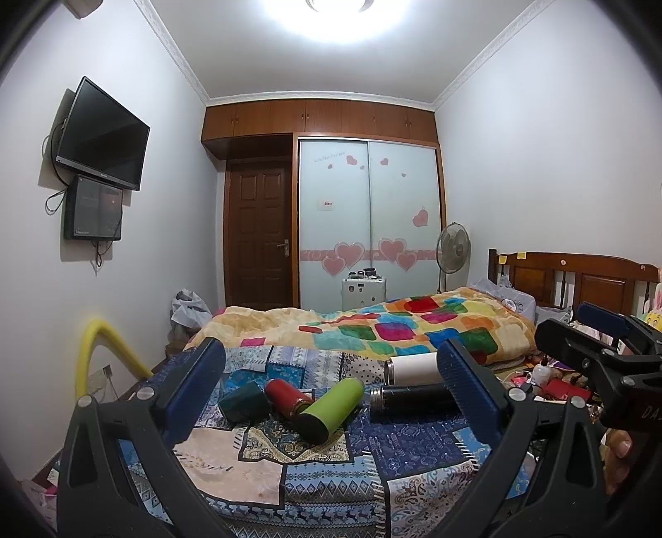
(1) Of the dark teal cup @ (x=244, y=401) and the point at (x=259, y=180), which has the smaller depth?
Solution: the dark teal cup @ (x=244, y=401)
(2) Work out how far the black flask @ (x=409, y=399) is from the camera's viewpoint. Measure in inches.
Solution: 16.1 in
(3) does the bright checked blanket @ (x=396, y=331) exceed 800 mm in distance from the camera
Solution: yes
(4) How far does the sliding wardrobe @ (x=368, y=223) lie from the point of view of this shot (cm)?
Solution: 241.0 cm
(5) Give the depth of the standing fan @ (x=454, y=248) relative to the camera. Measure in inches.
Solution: 76.0 in
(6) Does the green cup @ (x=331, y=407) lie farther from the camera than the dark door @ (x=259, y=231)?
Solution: no
